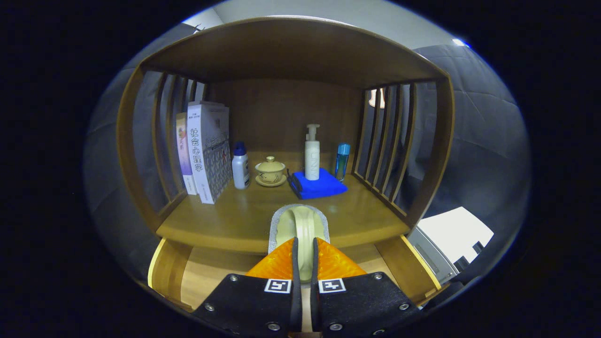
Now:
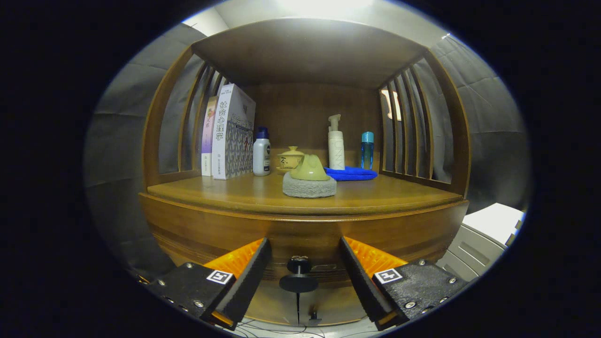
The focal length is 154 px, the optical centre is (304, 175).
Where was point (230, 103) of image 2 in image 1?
[201, 128]
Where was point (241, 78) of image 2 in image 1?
[209, 77]
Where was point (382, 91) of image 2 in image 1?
[369, 93]
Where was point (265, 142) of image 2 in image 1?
[243, 159]
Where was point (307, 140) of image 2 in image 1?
[284, 140]
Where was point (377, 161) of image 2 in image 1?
[351, 163]
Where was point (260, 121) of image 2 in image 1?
[235, 120]
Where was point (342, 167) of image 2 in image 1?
[316, 177]
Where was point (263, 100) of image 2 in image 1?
[236, 99]
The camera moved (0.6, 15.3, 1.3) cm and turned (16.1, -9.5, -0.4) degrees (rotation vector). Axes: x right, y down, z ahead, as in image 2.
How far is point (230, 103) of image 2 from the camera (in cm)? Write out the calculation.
Same point in image 1: (201, 128)
Lens distortion: too large to triangulate
Depth ≈ 27.3 cm
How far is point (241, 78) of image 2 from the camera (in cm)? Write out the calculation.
Same point in image 1: (209, 77)
Lens distortion: too large to triangulate
Depth ≈ 39.2 cm
